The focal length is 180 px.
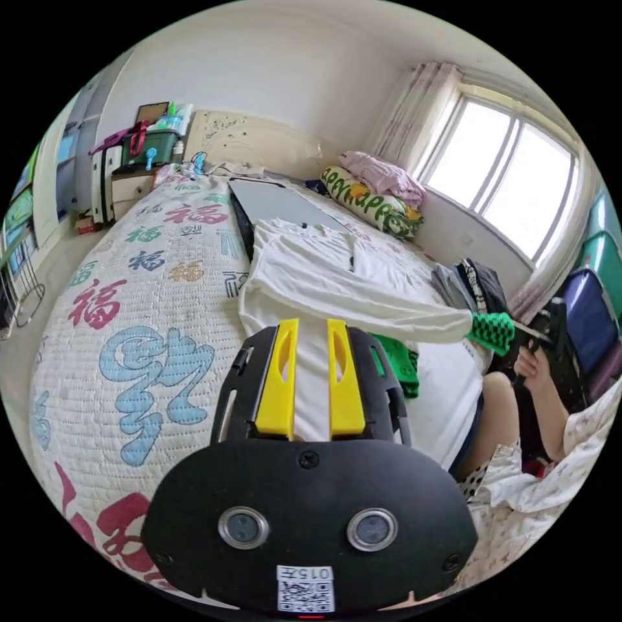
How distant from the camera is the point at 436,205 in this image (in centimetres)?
165.0

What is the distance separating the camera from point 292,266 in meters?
0.497

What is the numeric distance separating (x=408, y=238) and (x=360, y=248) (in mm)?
1679

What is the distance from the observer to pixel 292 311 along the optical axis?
0.368 m

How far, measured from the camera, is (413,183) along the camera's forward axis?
149.2cm

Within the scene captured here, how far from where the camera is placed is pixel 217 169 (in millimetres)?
1363

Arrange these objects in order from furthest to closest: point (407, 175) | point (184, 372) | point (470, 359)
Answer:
point (407, 175), point (470, 359), point (184, 372)

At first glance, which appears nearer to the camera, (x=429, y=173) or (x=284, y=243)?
(x=284, y=243)

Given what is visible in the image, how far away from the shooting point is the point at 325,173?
2.024 metres

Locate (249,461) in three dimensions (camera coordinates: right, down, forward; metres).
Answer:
(-0.020, 0.045, 0.044)

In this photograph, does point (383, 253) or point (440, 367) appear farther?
point (383, 253)

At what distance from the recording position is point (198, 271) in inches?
15.18

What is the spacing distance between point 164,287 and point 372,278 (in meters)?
0.610

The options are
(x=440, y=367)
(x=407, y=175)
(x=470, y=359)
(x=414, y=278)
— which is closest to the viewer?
(x=440, y=367)

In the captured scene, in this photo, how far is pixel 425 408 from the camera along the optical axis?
0.300 m

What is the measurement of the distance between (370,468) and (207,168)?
2.389 meters

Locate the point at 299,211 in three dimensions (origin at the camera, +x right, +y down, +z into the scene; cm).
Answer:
(-8.9, -62.5, 96.6)

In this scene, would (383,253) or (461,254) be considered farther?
(461,254)

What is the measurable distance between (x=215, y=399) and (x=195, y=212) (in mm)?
814

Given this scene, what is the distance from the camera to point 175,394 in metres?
0.206

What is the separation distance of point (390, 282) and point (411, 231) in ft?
5.773

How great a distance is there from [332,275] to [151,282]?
482mm

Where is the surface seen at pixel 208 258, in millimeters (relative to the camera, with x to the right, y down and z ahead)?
(-283, -157, 427)
